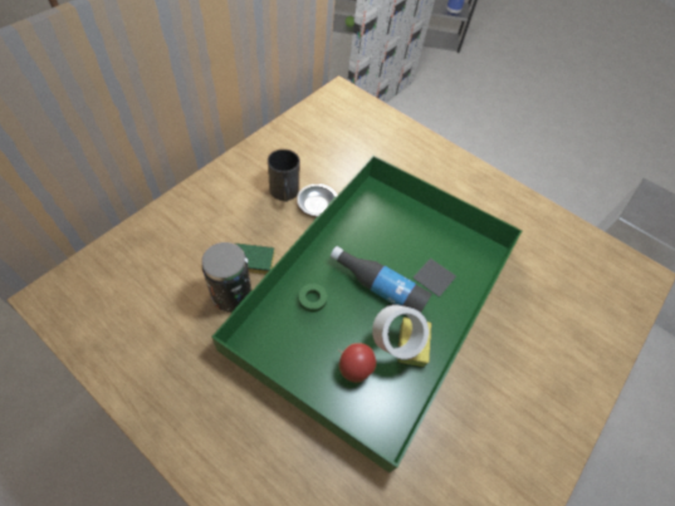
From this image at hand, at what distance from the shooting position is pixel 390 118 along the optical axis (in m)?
1.305

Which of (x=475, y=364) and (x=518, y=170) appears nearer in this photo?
(x=475, y=364)

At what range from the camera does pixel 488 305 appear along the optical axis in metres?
0.981

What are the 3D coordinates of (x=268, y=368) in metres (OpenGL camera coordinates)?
(-0.136, -0.229, -0.854)

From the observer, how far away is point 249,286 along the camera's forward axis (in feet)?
2.919

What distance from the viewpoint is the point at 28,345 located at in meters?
1.445

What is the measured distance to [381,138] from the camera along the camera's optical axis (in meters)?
1.254

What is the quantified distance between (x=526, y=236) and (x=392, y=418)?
57.8cm

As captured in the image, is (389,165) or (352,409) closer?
(352,409)

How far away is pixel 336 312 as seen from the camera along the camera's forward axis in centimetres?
93.6

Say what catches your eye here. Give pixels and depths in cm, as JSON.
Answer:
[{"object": "tile", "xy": [434, 278], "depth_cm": 100.3}, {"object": "mug", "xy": [284, 178], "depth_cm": 101.9}, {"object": "bowl", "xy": [316, 199], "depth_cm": 110.5}]

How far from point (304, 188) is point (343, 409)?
0.542 meters

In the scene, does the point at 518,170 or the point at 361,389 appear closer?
the point at 361,389

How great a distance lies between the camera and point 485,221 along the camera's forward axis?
41.38 inches

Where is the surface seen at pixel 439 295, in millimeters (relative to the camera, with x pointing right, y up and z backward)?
(227, -96, -978)

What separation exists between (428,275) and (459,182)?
321mm

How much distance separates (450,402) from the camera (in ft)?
2.797

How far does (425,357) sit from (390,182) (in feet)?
1.569
